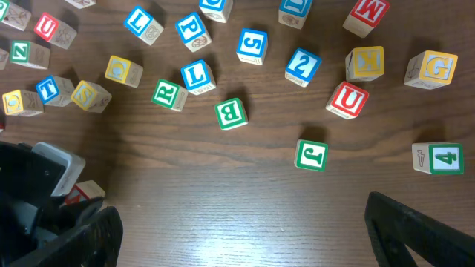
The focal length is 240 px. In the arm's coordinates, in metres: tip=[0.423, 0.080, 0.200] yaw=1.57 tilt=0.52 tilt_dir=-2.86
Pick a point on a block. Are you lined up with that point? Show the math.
Block: pixel (349, 99)
Going straight down, the gripper lands at: (262, 171)
Error right in the picture ≈ 0.094 m
Error up in the picture ≈ 0.081 m
Picture right, in the arm's axes = (cos(yaw), sin(yaw)) = (cos(1.57), sin(1.57)) = (0.001, 1.000)
Picture up, in the arm's axes = (-sin(yaw), cos(yaw)) = (-1.000, 0.001)
Move = error right × picture right + error up × picture up = 0.094 × (0.001, 1.000) + 0.081 × (-1.000, 0.001) = (-0.081, 0.094) m
New position = tip + move = (0.423, 0.080) + (-0.081, 0.094) = (0.342, 0.174) m
Length of the move = √((-0.081)² + 0.094²) = 0.124 m
Lined up (within 0.02 m)? 0.124 ≥ 0.02, so no
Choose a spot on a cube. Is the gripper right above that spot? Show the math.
Cube: pixel (431, 67)
Going straight down, the gripper lands at: (262, 171)
Error right in the picture ≈ 0.174 m
Error up in the picture ≈ 0.110 m
Picture right, in the arm's axes = (cos(yaw), sin(yaw)) = (cos(1.57), sin(1.57)) = (0.001, 1.000)
Picture up, in the arm's axes = (-sin(yaw), cos(yaw)) = (-1.000, 0.001)
Move = error right × picture right + error up × picture up = 0.174 × (0.001, 1.000) + 0.110 × (-1.000, 0.001) = (-0.110, 0.174) m
New position = tip + move = (0.423, 0.080) + (-0.110, 0.174) = (0.313, 0.254) m
Length of the move = √((-0.110)² + 0.174²) = 0.206 m
Lined up (within 0.02 m)? 0.206 ≥ 0.02, so no
